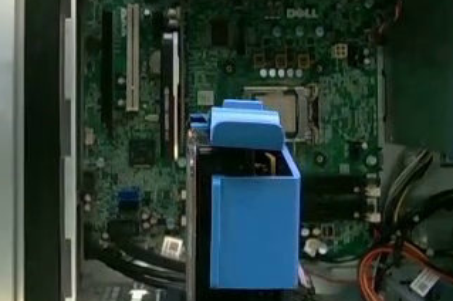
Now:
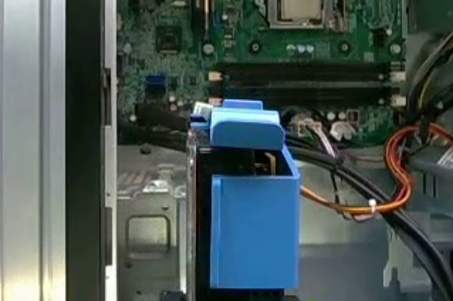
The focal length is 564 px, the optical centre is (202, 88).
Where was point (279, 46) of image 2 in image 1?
hidden
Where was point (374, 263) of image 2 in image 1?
out of view
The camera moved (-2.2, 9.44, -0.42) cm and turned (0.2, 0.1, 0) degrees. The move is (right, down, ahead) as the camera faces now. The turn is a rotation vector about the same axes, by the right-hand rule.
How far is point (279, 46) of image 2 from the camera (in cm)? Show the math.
In image 1: hidden, so can't triangulate
Estimated depth ≈ 46.6 cm
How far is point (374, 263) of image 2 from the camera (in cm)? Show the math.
In image 1: out of view, so can't triangulate
Estimated depth ≈ 48.0 cm
